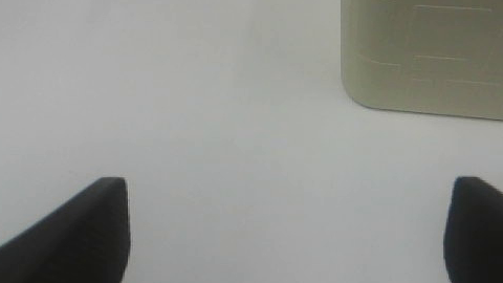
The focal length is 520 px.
<question>What distance along the pointing axis separates the jaws from the beige bin seen at <476, 23> in mm? Answer in JSON.</question>
<answer>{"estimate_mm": 223}</answer>
<question>Is the beige bin seen at <476, 23> positioned to the left or right of the gripper in this frame? Answer in JSON.</question>
<answer>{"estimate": "right"}</answer>
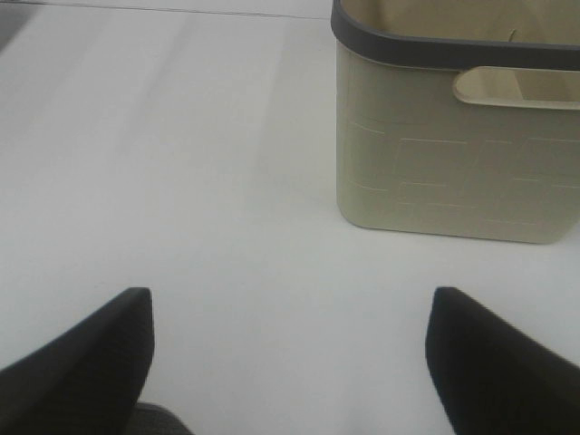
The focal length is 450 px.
<question>What distance along the pointing axis separates the jaws from the beige basket seen at <445, 155> in mm? Answer in JSON.</question>
<answer>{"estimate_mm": 225}</answer>
<question>Is the beige basket seen at <445, 155> positioned to the left or right of the gripper in this frame? Answer in JSON.</question>
<answer>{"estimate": "right"}</answer>
